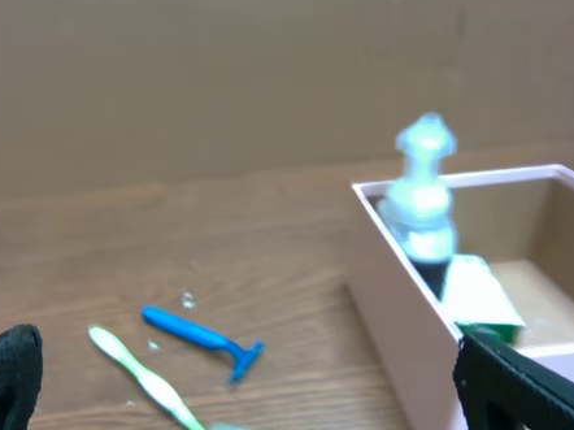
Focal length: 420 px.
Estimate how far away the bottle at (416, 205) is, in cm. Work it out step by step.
Physical span ≈ 4.7 cm
Edges: (378, 206), (451, 205)
Span in the image = √((451 − 378)² + (206 − 205)²) = 73 px
Depth = focal length × physical span / span in the image = 420 × 4.7 / 73 = 27.0 cm
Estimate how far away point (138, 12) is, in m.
0.517
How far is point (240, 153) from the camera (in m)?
0.627
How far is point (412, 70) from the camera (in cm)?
60.0
